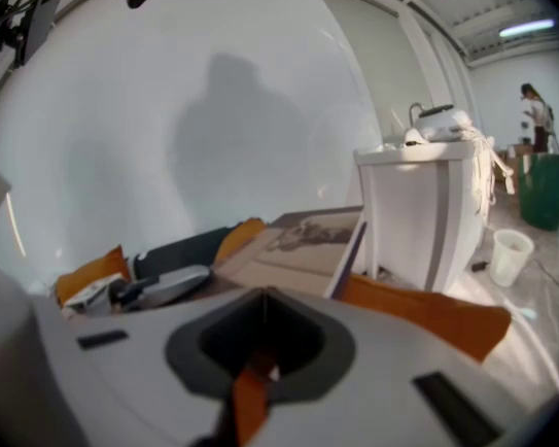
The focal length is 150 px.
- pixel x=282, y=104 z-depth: 55 cm
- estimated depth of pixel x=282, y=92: 53 cm
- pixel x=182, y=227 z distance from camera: 56 cm
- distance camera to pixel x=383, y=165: 59 cm
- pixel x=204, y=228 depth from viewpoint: 59 cm
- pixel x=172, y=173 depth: 50 cm
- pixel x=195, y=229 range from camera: 58 cm
